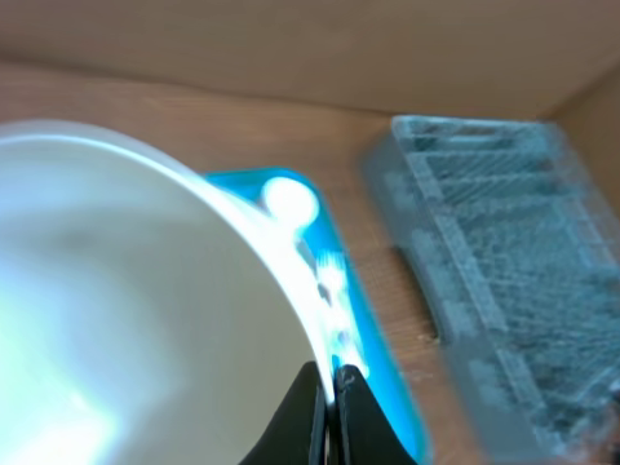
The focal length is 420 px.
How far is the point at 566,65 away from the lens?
2.583 feet

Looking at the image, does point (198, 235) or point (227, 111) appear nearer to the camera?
point (198, 235)

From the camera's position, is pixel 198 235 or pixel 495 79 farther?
pixel 495 79

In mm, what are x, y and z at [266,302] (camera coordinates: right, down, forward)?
(-12, 20, 120)

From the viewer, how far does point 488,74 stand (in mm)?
741

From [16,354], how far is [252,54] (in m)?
0.498

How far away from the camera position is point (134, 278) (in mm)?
129

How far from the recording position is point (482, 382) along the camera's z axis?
53.7 centimetres

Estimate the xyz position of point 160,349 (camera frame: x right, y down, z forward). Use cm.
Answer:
(-4.5, 3.6, 12.9)

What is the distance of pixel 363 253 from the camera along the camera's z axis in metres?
0.589

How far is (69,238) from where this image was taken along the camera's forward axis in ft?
0.405

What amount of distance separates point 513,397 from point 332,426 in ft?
1.722

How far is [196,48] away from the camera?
1.686 feet

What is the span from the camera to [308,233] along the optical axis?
549mm

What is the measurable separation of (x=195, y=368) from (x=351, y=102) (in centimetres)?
64.7

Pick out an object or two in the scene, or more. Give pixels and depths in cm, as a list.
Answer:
- white bowl (85, 284): 12.9 cm

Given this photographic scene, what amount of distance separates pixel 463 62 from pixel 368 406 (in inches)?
28.83

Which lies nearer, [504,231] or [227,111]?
[227,111]
